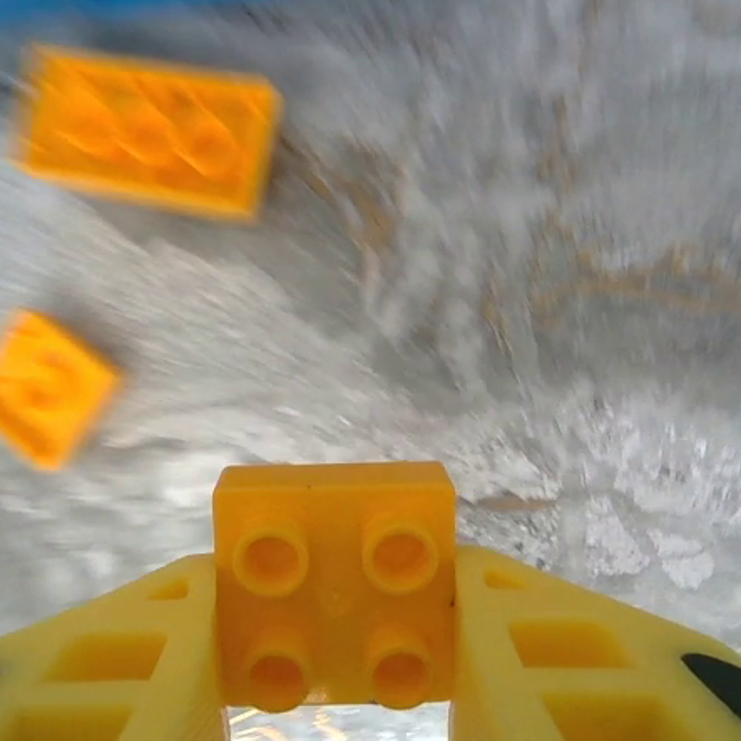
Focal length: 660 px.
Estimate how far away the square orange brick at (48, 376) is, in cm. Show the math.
True size ≈ 3.4 cm
Edges: (5, 441), (74, 340)
Apparent size = √((74 - 5)² + (441 - 340)²) = 122 px
Distance from the camera = focal length × true size / apparent size = 660 × 3.4 / 122 = 18.4 cm
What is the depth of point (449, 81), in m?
0.174
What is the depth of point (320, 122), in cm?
17.8
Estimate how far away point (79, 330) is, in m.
0.185
